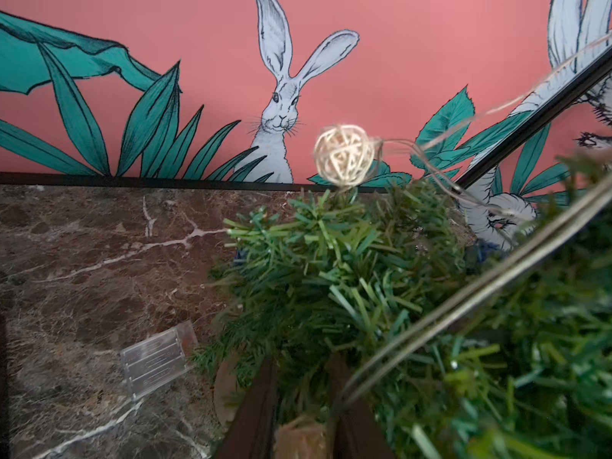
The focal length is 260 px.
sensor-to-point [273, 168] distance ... 53.6 cm
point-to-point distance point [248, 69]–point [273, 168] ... 19.8 cm
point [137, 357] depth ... 28.8 cm
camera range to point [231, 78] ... 36.5 cm
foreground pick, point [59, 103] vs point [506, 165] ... Point [59, 103]
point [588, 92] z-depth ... 60.0 cm
